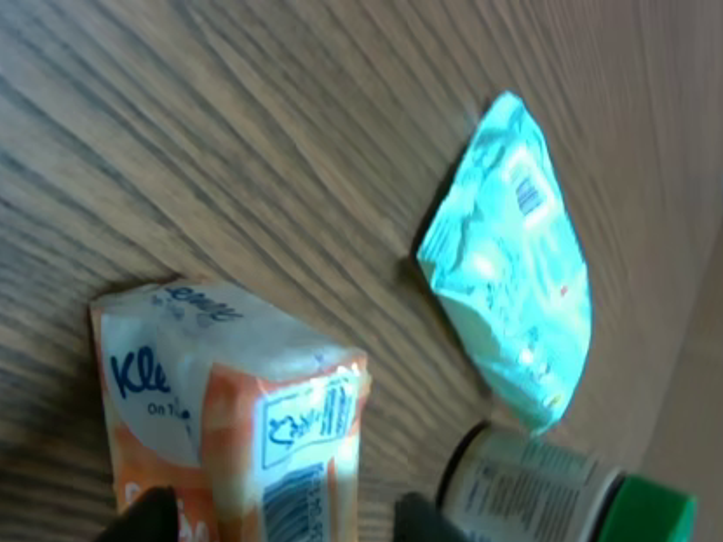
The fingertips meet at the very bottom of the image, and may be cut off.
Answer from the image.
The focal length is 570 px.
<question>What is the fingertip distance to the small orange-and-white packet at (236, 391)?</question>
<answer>1.2 inches</answer>
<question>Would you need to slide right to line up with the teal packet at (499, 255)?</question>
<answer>yes</answer>
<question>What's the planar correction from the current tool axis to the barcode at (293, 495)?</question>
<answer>0.0 inches to the right / 0.5 inches up</answer>
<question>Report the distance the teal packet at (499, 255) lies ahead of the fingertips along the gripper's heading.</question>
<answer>4.4 inches</answer>
